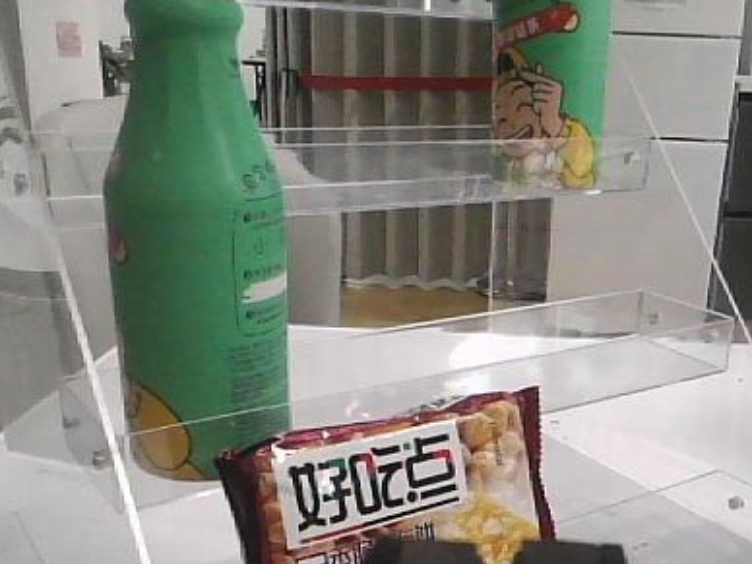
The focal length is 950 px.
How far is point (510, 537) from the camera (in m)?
0.401
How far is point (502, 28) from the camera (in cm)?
52.1
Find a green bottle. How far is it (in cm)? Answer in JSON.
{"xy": [194, 188], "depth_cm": 33.9}
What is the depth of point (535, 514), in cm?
41.0
